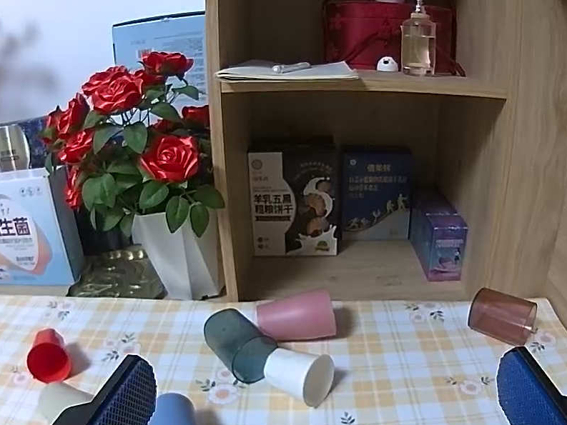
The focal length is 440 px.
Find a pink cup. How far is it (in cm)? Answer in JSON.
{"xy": [303, 315], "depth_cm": 60.2}
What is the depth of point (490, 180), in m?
0.669
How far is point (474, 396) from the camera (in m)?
0.521
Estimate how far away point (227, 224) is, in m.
0.656
